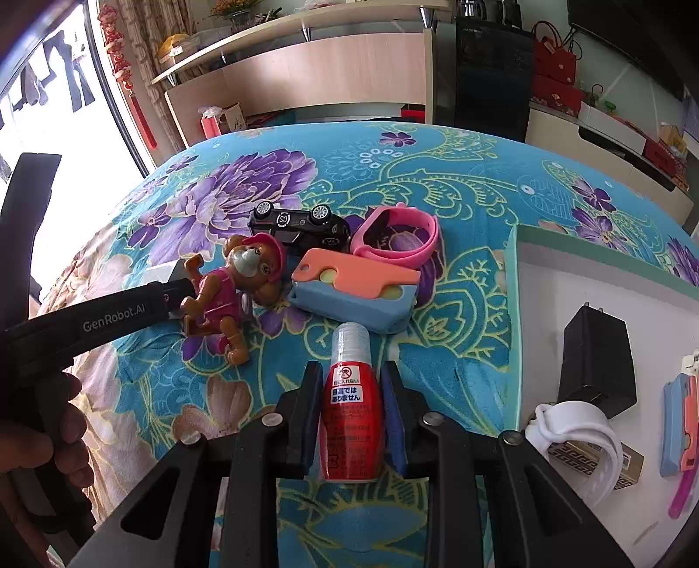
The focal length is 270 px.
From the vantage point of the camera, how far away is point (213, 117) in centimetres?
97.1

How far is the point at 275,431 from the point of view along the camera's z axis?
2.85 inches

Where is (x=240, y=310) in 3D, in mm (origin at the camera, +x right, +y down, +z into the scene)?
(-58, 5, 137)

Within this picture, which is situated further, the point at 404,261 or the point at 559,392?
the point at 404,261

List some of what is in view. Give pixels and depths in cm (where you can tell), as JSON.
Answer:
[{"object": "white band", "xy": [577, 441]}, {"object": "floral cloth", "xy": [459, 175], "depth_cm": 21.8}, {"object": "black adapter", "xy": [596, 363]}, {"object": "red bottle", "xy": [352, 409], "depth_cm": 10.2}]

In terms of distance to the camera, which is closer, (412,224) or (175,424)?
(175,424)

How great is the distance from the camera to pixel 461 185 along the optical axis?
0.211m

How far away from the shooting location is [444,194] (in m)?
0.206

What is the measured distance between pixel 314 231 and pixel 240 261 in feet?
0.164

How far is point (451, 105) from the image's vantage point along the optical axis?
2.844ft

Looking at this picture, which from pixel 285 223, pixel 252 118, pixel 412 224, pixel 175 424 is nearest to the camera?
pixel 175 424

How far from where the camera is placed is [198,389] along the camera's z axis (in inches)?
5.17

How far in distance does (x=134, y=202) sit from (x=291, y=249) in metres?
0.351

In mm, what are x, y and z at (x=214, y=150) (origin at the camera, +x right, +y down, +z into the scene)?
(-226, -255, 361)

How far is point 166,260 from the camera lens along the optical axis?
0.674ft

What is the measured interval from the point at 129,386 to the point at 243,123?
147.0 centimetres

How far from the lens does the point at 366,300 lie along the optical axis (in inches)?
5.33

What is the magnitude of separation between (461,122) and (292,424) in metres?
1.255
